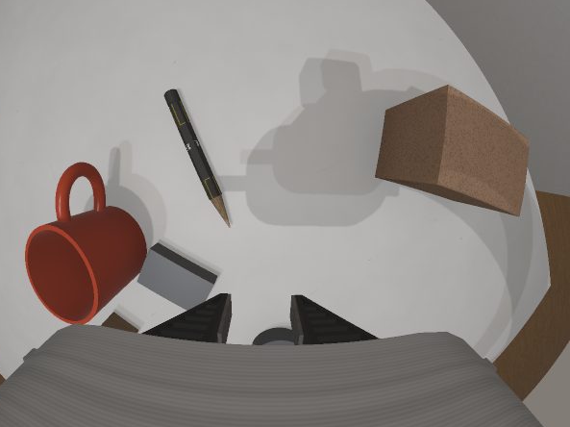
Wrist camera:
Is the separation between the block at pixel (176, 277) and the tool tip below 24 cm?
yes
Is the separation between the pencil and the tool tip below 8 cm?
no
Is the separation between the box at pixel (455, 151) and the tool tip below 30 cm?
yes
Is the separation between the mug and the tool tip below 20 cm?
yes
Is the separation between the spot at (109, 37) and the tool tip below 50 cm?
yes
